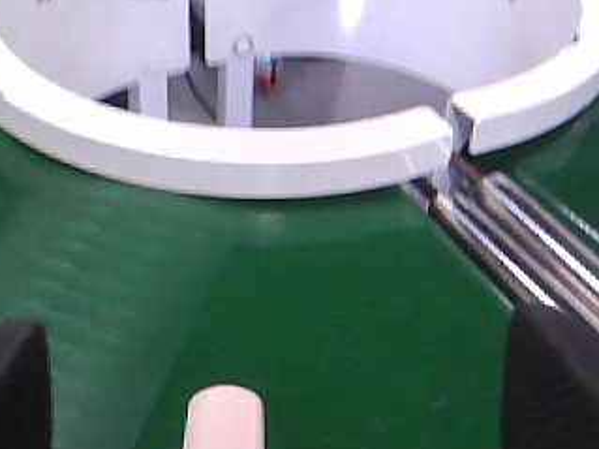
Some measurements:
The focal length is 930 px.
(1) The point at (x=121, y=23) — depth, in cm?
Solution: approx. 105.7 cm
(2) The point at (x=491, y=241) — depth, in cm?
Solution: approx. 66.3 cm
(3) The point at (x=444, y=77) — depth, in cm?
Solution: approx. 112.1 cm
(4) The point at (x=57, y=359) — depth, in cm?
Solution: approx. 55.5 cm
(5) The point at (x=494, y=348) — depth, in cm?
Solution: approx. 58.2 cm
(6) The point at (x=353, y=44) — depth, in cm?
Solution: approx. 116.9 cm
